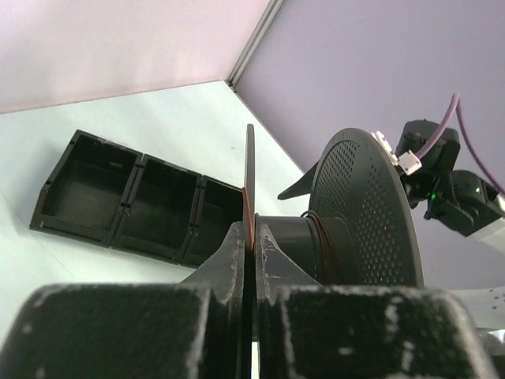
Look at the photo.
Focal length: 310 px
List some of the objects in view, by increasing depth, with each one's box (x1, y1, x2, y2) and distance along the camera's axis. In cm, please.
black plastic bin: [30, 130, 142, 246], 56.6 cm
black plastic bin: [112, 155, 201, 261], 61.4 cm
black plastic bin: [181, 176, 243, 267], 69.9 cm

